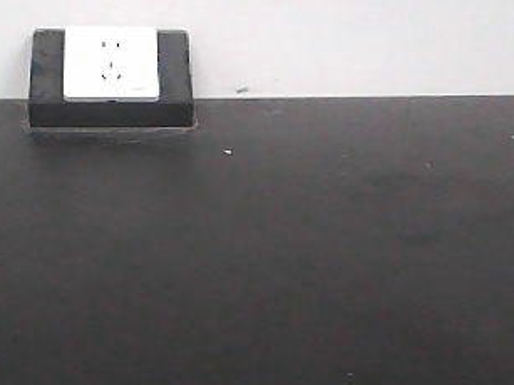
The white power socket located at (111, 61) is approximately 8.4 cm in width.
The estimated depth of the white power socket located at (111, 61) from the camera is 75.0 cm.
